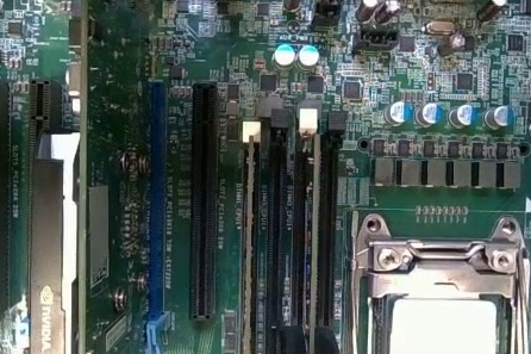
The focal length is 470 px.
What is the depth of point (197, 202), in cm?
18.3
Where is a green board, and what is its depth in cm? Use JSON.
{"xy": [428, 62], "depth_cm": 18.8}
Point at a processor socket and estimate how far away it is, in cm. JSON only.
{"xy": [439, 323], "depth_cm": 18.4}
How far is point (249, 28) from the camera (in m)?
0.184
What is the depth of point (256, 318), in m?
0.185
